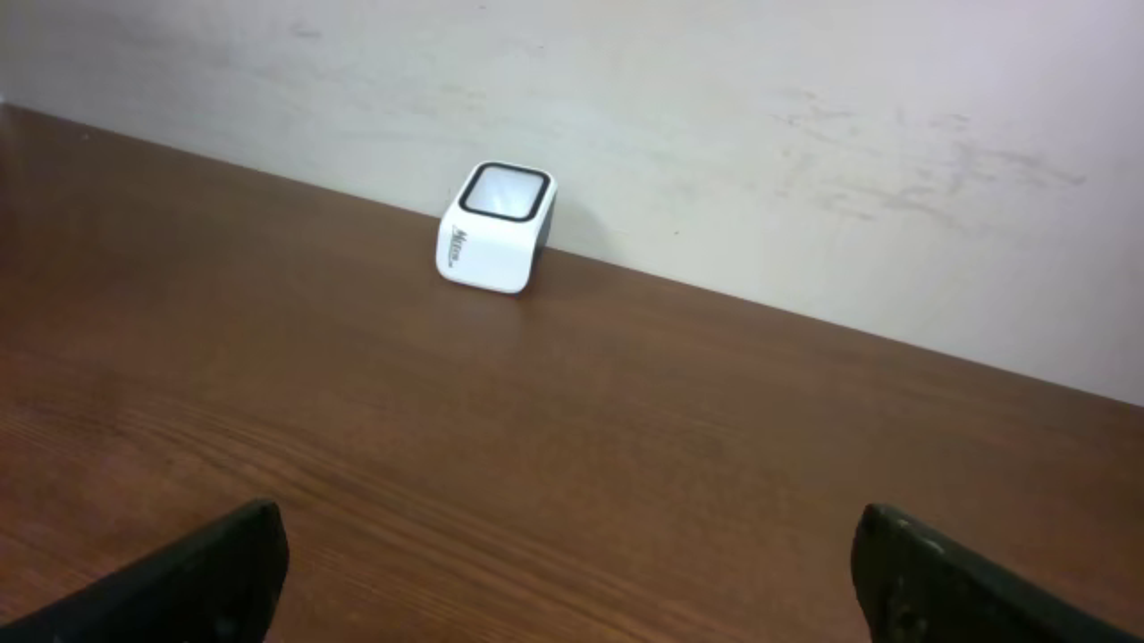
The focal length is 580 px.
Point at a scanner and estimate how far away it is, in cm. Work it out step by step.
Pixel: (496, 225)
Endpoints: (442, 216), (546, 236)
Size in the image = √((546 − 442)² + (236 − 216)²) = 106 px
Physical size ≈ 9.6 cm
Distance from the camera = focal length × physical size ÷ size in the image = 580 × 9.6 ÷ 106 = 52.5 cm
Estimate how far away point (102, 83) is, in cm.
76.5
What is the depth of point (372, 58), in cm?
63.4
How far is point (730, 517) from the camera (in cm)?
34.3
